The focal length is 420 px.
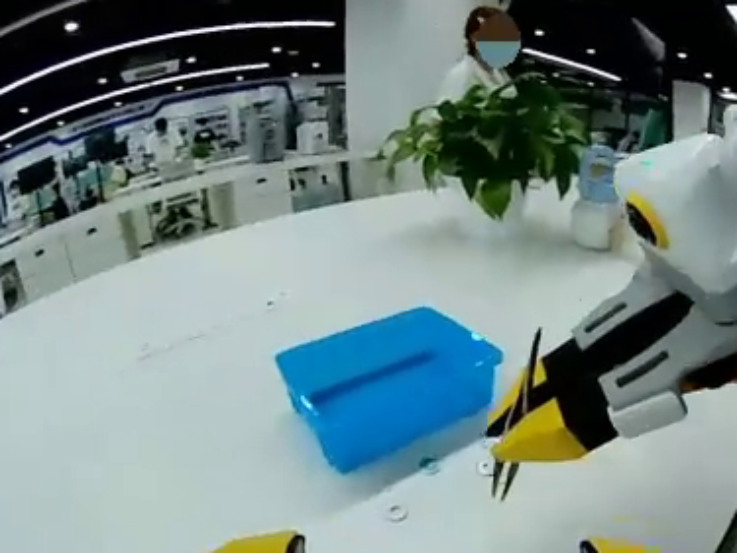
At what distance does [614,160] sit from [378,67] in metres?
2.80

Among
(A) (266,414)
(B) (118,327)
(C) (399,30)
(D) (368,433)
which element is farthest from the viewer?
(C) (399,30)

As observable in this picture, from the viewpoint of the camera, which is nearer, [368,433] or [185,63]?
[368,433]

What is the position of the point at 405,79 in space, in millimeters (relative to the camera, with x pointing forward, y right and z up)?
(2782, 212, 1442)

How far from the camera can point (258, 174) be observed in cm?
265.3

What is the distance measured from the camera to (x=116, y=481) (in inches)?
11.52

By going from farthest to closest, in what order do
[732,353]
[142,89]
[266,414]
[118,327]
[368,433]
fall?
[142,89] → [118,327] → [266,414] → [368,433] → [732,353]

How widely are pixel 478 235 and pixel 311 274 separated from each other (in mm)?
345

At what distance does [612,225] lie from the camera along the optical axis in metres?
0.68

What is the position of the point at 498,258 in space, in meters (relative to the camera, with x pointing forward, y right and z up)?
(0.698, 0.224, 0.034)

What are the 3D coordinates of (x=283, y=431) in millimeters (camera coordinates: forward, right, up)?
(343, -78, -133)

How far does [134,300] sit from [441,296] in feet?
1.84

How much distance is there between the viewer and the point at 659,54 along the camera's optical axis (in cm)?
154.5

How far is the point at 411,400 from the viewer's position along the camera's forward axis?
29.5 cm

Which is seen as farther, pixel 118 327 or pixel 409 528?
pixel 118 327

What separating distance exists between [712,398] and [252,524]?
1.436ft

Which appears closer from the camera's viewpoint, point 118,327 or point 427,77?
point 118,327

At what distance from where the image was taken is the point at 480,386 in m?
0.33

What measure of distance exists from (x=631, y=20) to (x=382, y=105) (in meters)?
2.01

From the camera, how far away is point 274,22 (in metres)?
4.12

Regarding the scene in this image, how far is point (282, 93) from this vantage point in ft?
17.63

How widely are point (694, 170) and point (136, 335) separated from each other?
66.1 centimetres

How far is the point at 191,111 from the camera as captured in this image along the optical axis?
5036 mm
